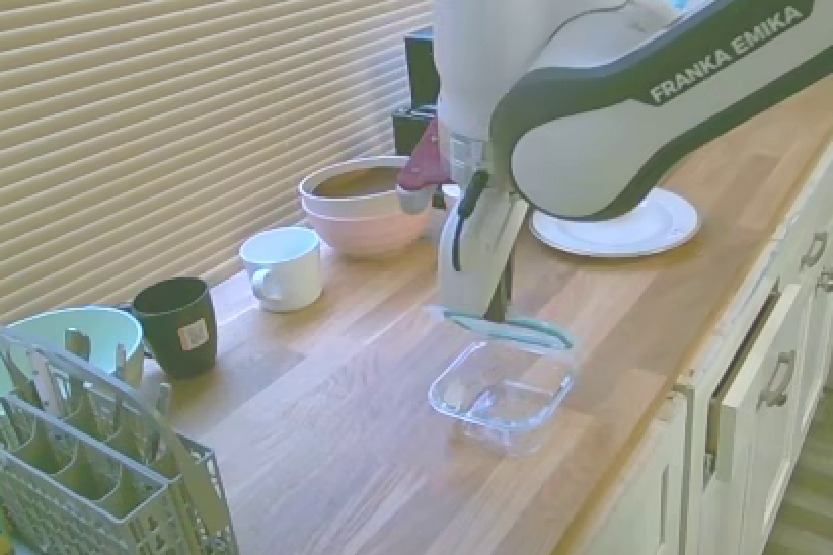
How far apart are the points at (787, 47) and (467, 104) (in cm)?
23.1
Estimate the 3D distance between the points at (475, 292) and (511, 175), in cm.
14.1
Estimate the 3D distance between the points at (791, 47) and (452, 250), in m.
0.26
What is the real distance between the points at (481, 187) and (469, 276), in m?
0.07
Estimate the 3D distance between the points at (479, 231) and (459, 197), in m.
0.04
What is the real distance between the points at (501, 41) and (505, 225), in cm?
16.3
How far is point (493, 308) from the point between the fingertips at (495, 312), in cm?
1.9
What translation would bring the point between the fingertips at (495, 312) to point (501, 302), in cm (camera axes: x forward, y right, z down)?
-3.0, 0.6, -1.2
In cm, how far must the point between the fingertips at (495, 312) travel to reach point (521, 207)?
12.0
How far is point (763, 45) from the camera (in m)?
0.39
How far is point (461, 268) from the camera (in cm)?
57.5
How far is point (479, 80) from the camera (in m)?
0.53
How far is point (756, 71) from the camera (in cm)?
39.7
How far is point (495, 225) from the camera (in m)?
0.59
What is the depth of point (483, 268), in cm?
57.8
